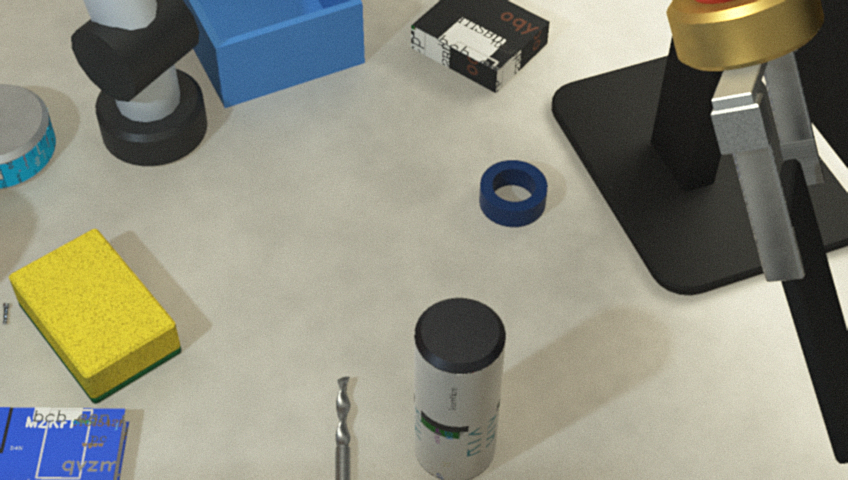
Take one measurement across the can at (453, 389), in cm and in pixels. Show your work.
Physical span: about 5.1 cm
Opposite edges: (414, 389), (500, 389)
Apparent span = 500 - 414 = 86 px
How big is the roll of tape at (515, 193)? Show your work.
Physical span: about 4.8 cm
Opposite edges: (480, 191), (546, 196)
Apparent span = sqrt((546 - 480)^2 + (196 - 191)^2) = 66 px
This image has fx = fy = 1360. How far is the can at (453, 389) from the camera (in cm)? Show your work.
Depth = focal length * physical span / apparent span = 1360 * 5.1 / 86 = 80.7 cm
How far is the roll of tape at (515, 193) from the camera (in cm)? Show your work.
Depth = focal length * physical span / apparent span = 1360 * 4.8 / 66 = 98.9 cm
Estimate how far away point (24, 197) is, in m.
1.015
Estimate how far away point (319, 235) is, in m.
0.994
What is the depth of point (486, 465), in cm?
86.6
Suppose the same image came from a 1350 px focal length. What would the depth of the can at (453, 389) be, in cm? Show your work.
Depth = focal length * physical span / apparent span = 1350 * 5.1 / 86 = 80.1 cm
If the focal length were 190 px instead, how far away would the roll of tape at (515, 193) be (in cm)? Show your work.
Depth = focal length * physical span / apparent span = 190 * 4.8 / 66 = 13.8 cm
